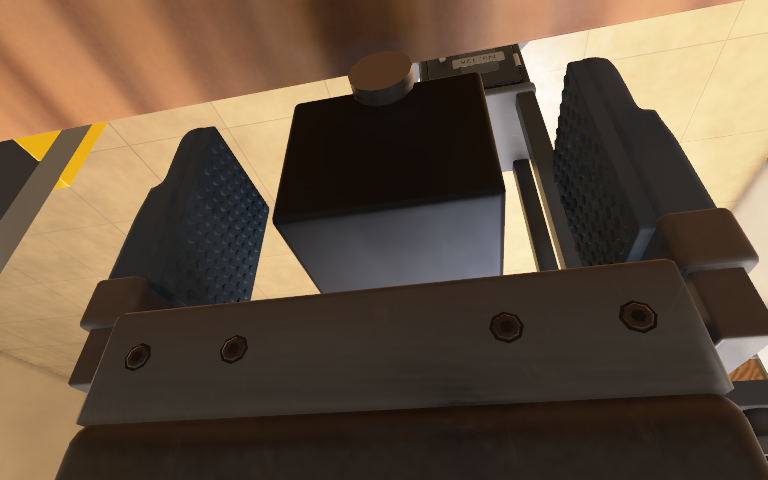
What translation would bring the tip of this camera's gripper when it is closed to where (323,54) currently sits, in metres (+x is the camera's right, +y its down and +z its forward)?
(-0.024, -0.040, 0.027)

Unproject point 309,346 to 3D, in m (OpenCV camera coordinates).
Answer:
(-0.012, 0.017, 0.067)

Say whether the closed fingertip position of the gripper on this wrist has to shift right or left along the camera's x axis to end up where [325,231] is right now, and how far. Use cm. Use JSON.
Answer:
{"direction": "left", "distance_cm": 1.8}

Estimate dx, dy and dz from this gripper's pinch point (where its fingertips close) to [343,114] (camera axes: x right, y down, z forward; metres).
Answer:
(-0.015, -0.010, 0.001)

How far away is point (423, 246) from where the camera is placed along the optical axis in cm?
11.8

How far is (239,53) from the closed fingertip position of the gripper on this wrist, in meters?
0.073

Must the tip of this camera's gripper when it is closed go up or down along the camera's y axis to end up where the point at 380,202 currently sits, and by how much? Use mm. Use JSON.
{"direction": "down", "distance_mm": 18}

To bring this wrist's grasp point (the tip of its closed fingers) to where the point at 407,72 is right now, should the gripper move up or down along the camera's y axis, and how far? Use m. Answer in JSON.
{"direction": "up", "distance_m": 0.022}

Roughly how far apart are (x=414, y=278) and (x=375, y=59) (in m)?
0.070

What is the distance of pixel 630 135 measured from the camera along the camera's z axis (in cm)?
8.6

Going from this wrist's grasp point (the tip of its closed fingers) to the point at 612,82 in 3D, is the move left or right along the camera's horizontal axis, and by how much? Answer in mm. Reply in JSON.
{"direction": "right", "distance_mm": 49}

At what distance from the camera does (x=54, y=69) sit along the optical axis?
0.161 meters

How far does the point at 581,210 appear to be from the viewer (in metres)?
0.107

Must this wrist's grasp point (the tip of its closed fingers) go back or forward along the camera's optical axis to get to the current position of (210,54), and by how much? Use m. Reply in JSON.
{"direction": "forward", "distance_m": 0.027}

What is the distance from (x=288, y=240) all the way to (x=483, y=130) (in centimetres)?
6.0

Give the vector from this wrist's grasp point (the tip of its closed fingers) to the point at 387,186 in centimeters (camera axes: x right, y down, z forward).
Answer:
(-0.1, 1.4, -2.0)

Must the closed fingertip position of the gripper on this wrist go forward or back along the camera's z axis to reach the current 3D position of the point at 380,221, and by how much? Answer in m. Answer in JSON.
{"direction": "back", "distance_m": 0.019}

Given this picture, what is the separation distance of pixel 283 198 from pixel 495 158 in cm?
5.6

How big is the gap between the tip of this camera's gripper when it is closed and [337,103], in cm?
2.3

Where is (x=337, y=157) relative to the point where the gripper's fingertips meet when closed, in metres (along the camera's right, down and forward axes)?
(-0.015, 0.005, -0.009)
